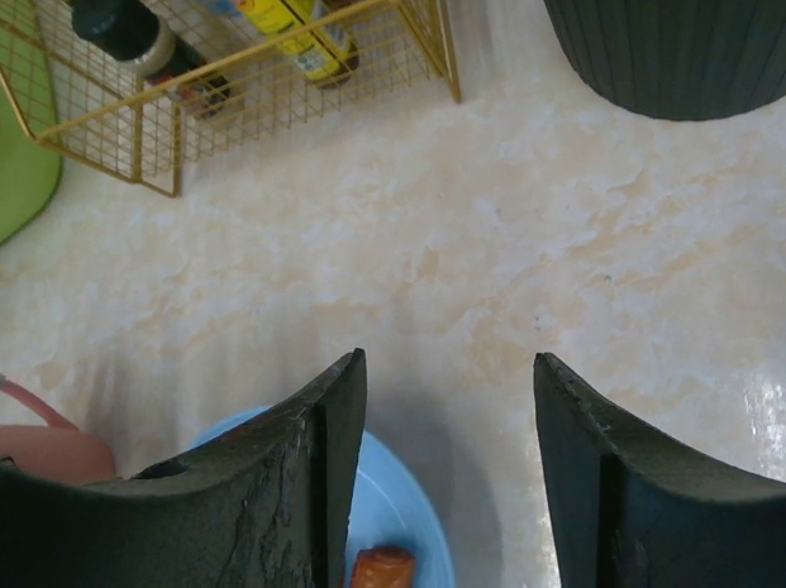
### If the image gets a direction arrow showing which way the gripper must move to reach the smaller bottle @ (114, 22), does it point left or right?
left

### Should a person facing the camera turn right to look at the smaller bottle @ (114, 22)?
yes

